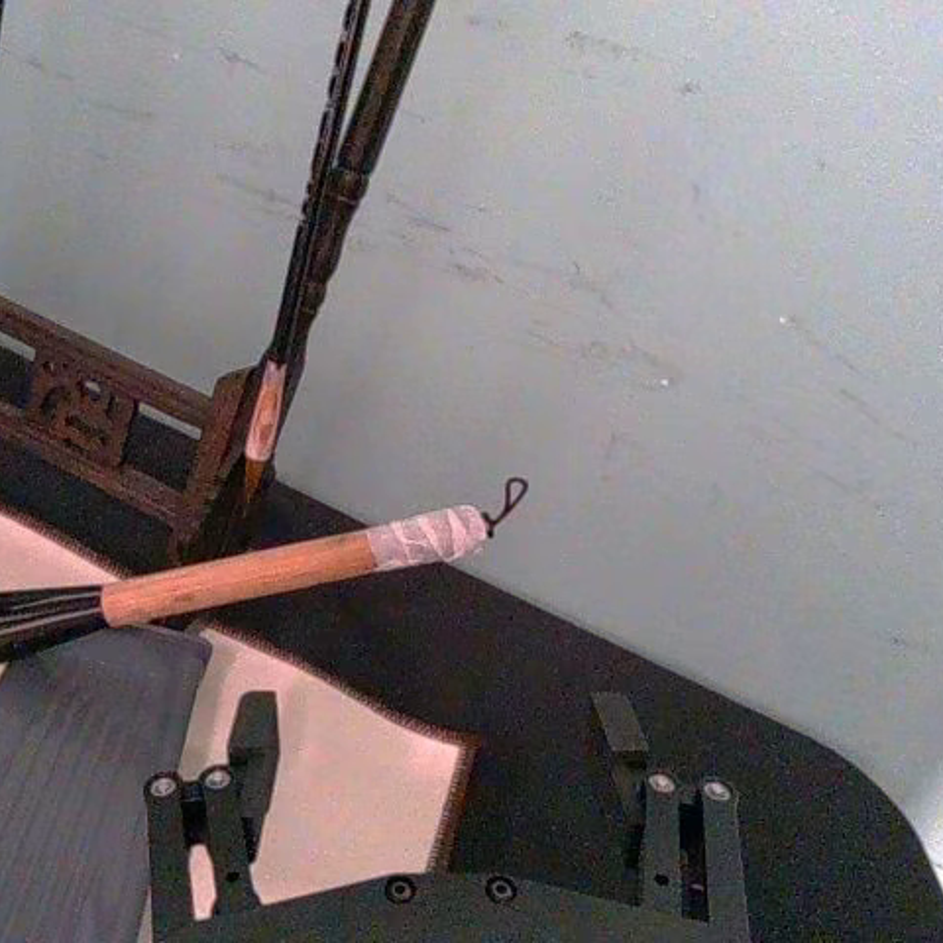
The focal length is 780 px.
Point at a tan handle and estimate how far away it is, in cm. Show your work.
Position in the image: (439, 535)
Edge pixels: (102, 608), (484, 526)
Span in pixels = √((484 − 102)² + (608 − 526)²) = 391 px
Real span ≈ 11.4 cm
Distance from the camera = focal length × real span / span in pixels = 780 × 11.4 / 391 = 22.7 cm
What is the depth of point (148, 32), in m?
0.420
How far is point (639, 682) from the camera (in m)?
0.425
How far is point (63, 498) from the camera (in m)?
0.379
